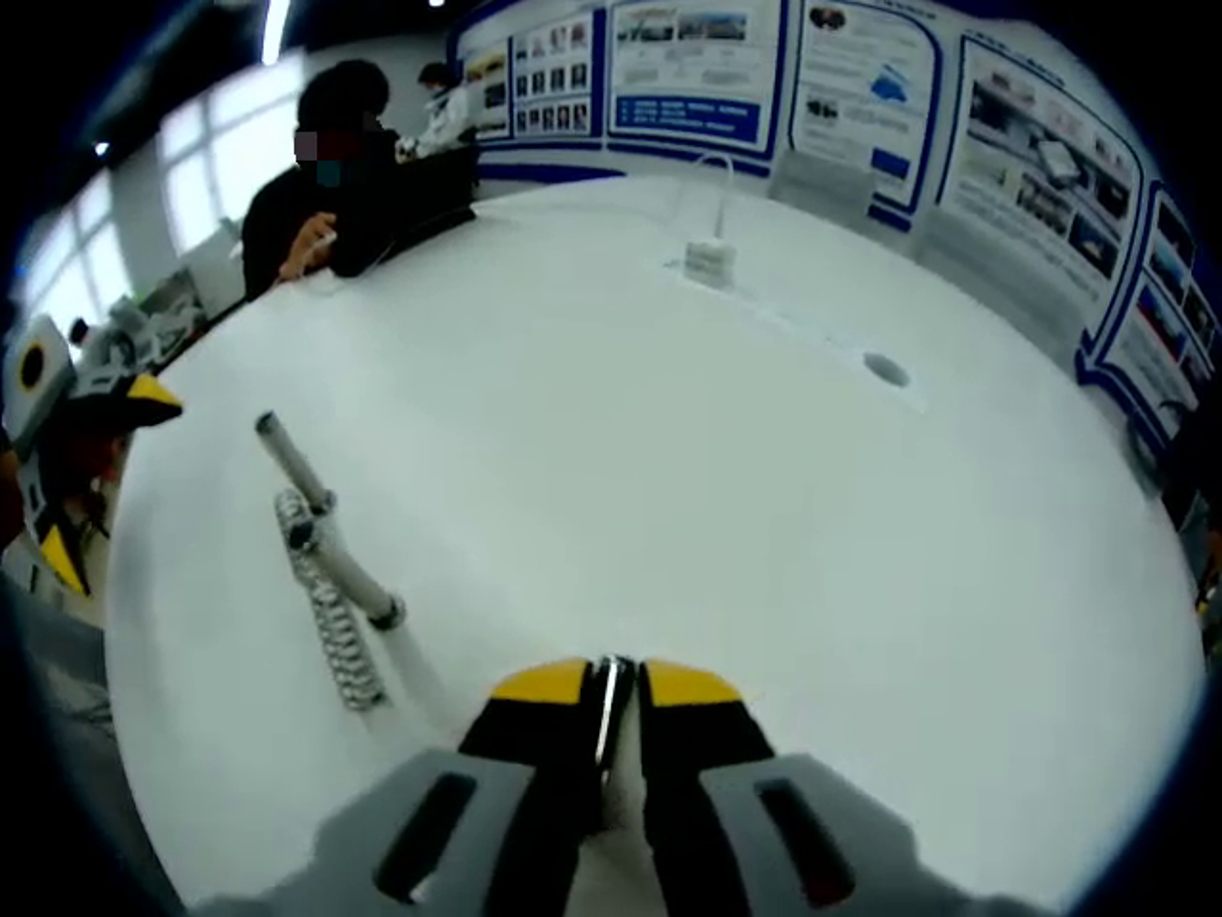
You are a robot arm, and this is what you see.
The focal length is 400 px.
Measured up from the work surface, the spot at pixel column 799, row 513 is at 0.0in.
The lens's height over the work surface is 5.3in.
